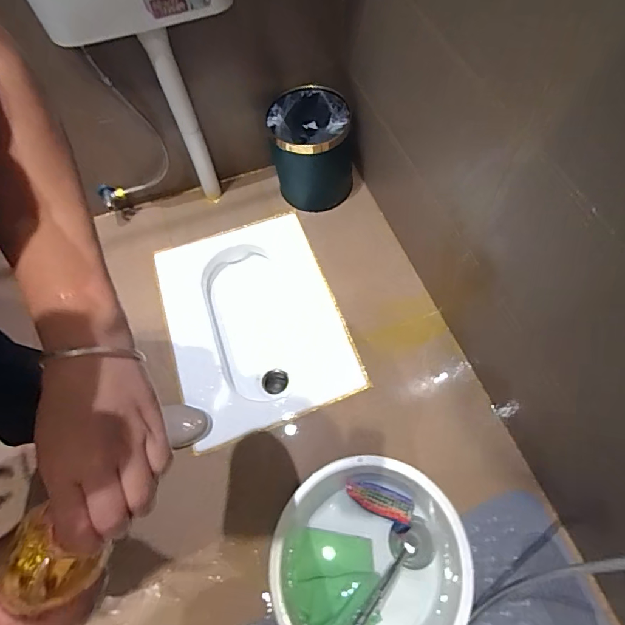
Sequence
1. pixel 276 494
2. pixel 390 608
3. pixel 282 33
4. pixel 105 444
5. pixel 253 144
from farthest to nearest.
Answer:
1. pixel 253 144
2. pixel 282 33
3. pixel 276 494
4. pixel 390 608
5. pixel 105 444

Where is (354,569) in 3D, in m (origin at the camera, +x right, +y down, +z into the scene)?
(0.085, 0.492, 0.856)

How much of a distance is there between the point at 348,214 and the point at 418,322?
39.3 cm

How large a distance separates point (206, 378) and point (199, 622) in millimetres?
487

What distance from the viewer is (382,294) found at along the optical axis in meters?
1.13

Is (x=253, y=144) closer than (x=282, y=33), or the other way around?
(x=282, y=33)

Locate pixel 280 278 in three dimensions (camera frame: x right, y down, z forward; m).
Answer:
(-0.089, -0.106, 1.277)

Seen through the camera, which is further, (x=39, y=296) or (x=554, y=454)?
(x=554, y=454)

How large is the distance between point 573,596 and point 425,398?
45.9 centimetres

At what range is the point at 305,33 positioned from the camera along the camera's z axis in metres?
1.09

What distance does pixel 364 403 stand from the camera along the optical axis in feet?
3.43

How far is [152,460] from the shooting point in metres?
0.30

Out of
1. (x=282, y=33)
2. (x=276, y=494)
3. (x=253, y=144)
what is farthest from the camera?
(x=253, y=144)

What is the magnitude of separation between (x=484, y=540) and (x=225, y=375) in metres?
0.68

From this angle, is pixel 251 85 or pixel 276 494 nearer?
pixel 276 494

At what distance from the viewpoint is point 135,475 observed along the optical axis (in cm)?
29.0

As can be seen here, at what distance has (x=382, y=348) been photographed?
107.7 cm

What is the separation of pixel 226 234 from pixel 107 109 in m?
0.41

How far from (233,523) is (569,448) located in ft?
2.35

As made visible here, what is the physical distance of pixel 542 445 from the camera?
0.89 metres

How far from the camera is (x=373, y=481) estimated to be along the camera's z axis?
2.922 feet

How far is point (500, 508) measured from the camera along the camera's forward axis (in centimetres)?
90.3

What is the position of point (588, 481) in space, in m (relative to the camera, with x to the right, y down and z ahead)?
(0.544, 0.329, 0.828)
